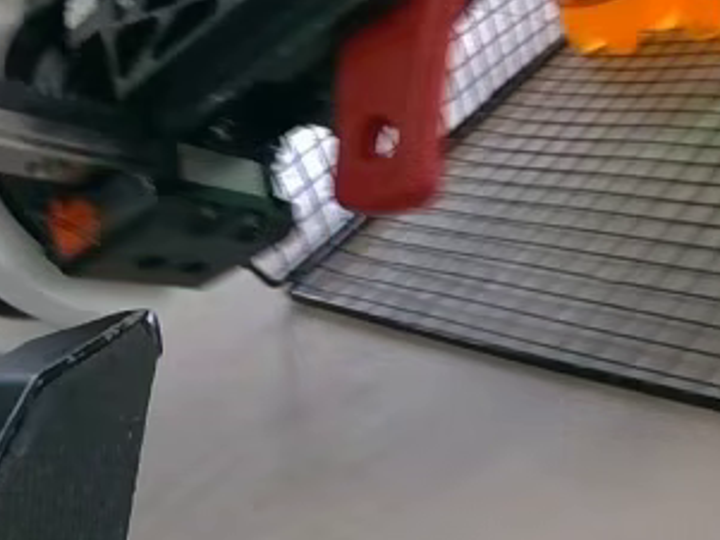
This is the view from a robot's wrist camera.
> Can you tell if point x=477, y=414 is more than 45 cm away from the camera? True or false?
false
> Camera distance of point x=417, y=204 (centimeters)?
about 13.8 cm
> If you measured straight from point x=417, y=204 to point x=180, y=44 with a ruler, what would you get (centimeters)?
about 4.5 cm
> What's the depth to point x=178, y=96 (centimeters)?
about 15.3 cm
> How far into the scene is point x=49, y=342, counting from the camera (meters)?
about 0.088 m
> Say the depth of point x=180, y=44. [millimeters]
about 147 mm
